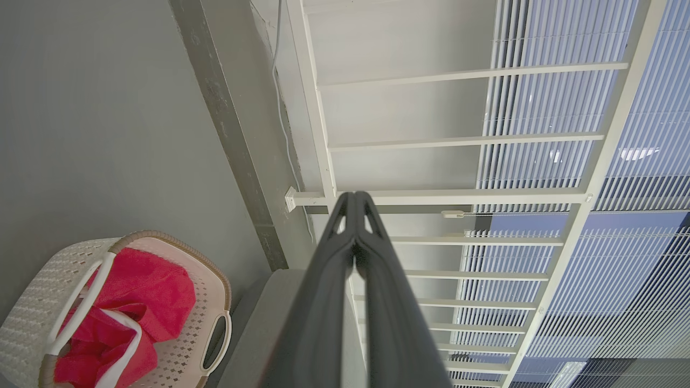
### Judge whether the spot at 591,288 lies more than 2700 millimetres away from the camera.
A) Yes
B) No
B)

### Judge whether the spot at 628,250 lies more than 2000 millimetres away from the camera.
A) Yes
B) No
B)

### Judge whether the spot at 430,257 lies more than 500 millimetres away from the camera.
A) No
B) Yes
B)

